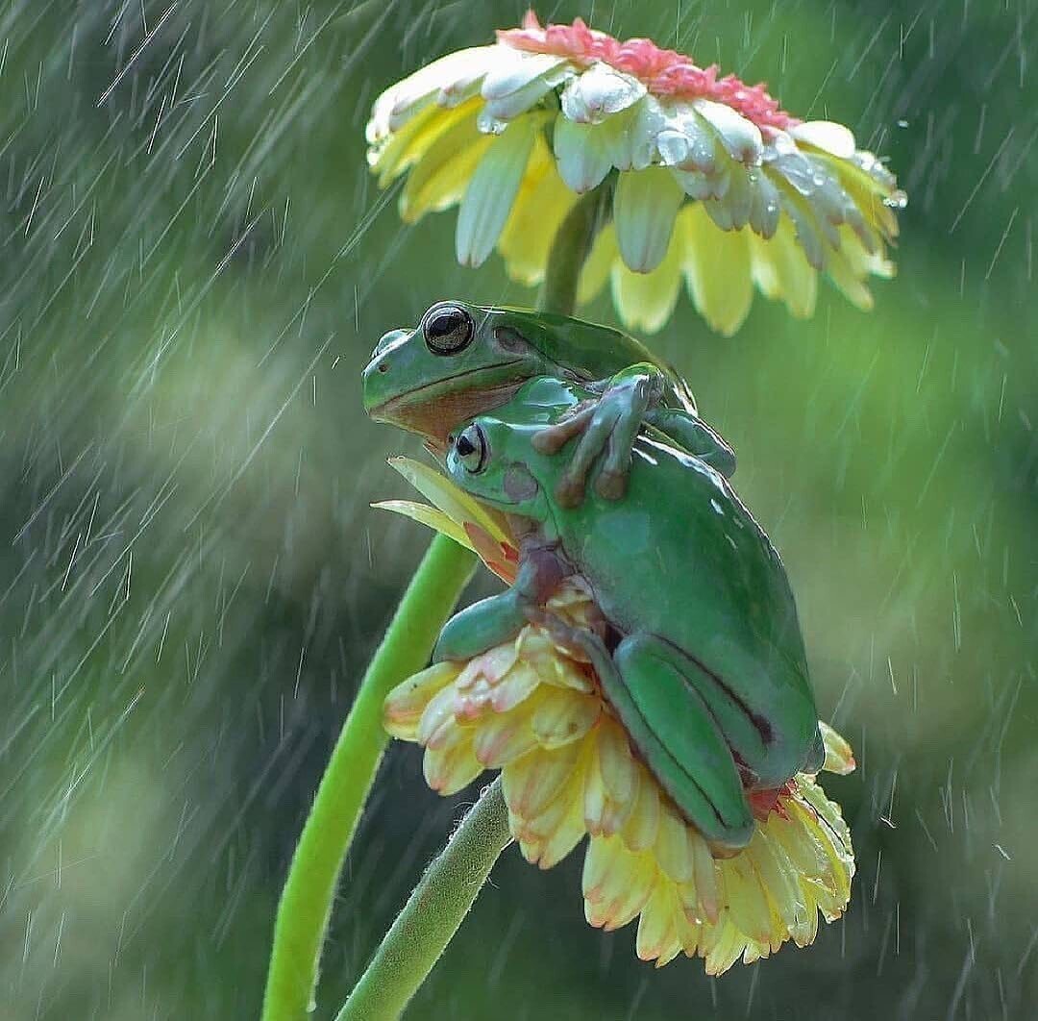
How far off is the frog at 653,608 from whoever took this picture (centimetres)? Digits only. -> 31.2
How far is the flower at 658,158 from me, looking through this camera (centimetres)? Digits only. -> 33.7
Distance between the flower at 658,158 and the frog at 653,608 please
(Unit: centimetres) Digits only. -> 6.9
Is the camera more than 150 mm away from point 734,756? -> Yes
